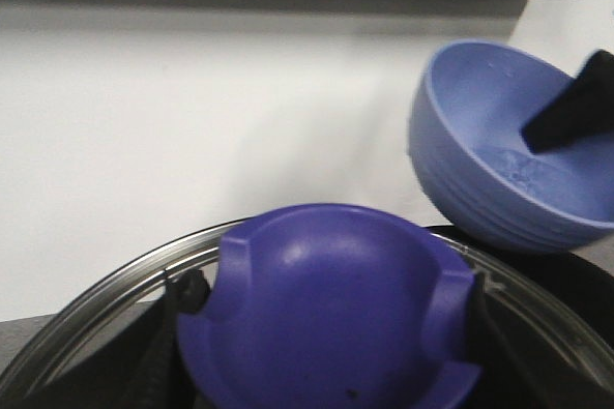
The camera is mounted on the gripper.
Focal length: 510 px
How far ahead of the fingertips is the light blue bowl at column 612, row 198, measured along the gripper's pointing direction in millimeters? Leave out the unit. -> 189
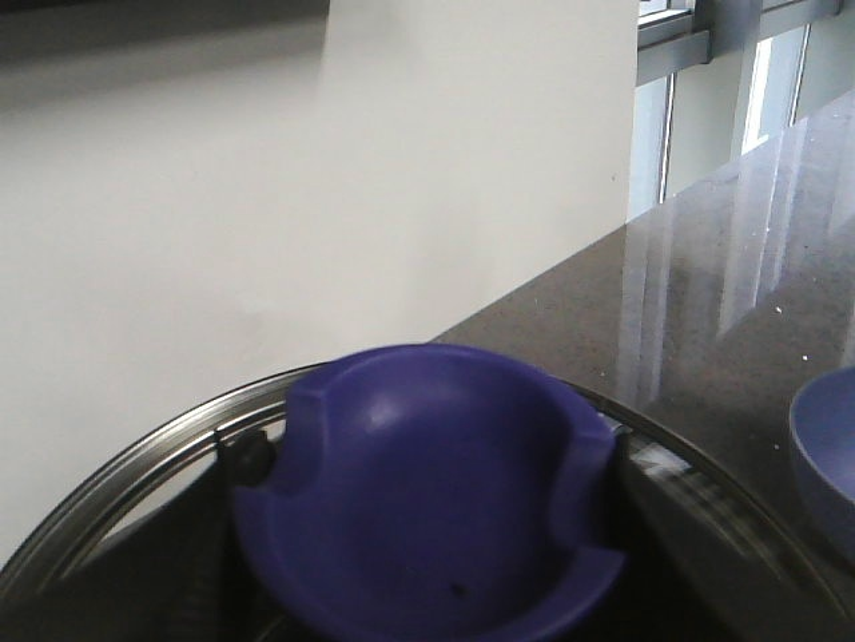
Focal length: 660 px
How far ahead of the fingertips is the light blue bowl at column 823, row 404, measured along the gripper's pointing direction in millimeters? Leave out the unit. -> 234
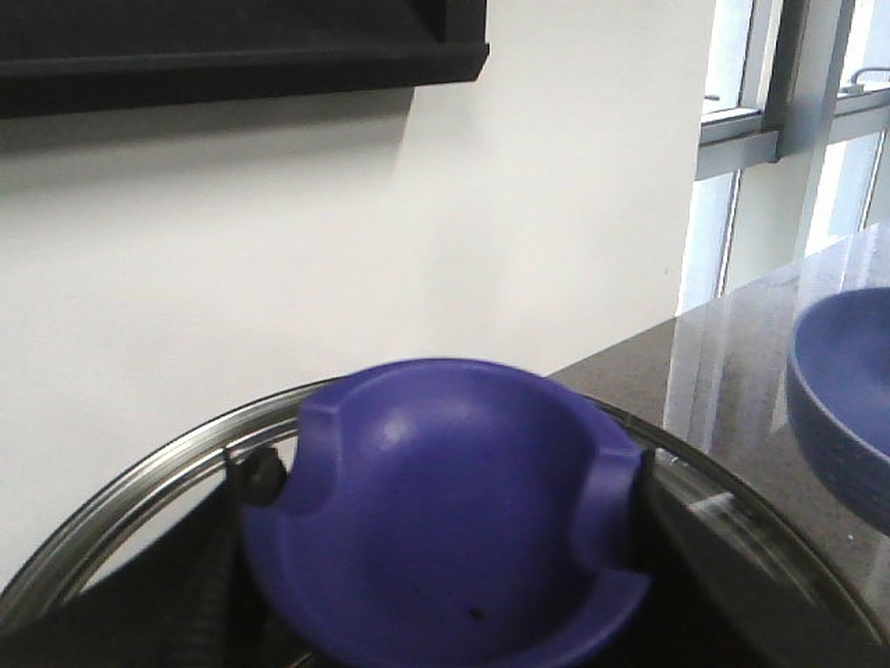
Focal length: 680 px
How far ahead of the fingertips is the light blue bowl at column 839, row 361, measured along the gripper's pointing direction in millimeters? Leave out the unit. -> 229
